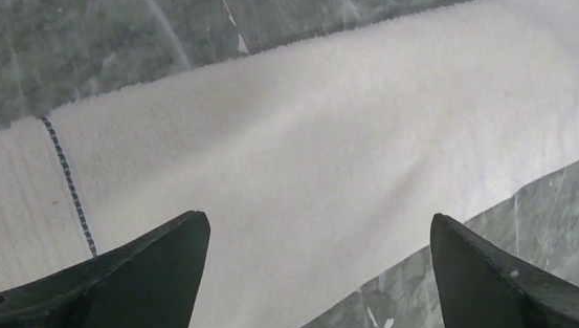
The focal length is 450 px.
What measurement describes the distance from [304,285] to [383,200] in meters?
0.076

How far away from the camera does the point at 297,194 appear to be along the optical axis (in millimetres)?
267

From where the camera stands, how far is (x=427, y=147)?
1.023 feet

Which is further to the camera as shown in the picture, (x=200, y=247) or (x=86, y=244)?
(x=86, y=244)

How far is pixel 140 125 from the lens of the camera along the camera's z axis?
231 millimetres

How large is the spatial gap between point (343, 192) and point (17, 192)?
169 millimetres

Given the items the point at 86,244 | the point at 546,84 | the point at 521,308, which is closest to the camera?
the point at 521,308

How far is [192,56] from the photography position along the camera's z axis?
242 mm

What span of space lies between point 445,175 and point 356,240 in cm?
8.8

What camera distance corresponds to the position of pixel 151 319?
10.8cm

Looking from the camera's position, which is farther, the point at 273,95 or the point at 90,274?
the point at 273,95

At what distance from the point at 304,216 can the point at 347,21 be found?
0.409 ft

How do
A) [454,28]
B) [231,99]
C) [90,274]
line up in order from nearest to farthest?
[90,274] → [231,99] → [454,28]

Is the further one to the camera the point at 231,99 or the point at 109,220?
the point at 231,99

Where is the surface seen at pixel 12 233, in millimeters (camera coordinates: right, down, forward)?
(-120, 30, 208)

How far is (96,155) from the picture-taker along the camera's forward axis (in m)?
0.222

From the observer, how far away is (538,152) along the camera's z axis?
36.5 cm

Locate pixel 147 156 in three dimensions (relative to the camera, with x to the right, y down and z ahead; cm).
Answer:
(-7.0, -0.4, 23.2)

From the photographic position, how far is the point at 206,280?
0.243 m

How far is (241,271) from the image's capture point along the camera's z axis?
0.828 ft

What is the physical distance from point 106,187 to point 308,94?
0.395 feet

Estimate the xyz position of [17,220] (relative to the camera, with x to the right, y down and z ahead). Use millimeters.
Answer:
(-118, 25, 208)

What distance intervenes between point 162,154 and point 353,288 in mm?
142
